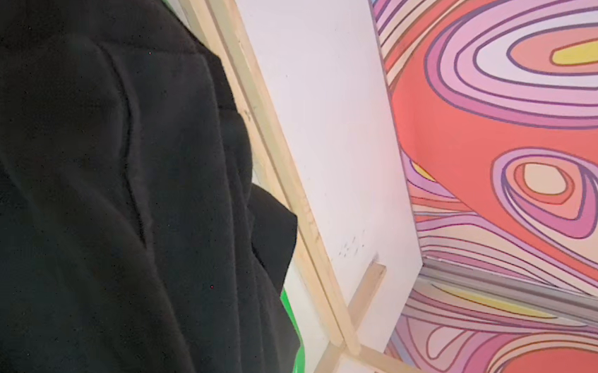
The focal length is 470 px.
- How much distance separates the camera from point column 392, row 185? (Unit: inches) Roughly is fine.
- Around 30 in
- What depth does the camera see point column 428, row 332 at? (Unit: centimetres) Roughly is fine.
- Around 97 cm
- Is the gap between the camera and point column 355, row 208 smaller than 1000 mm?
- Yep
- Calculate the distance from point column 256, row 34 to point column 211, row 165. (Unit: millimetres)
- Around 314 mm
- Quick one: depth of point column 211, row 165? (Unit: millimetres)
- Around 158 mm
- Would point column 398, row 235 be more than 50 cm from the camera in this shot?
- Yep
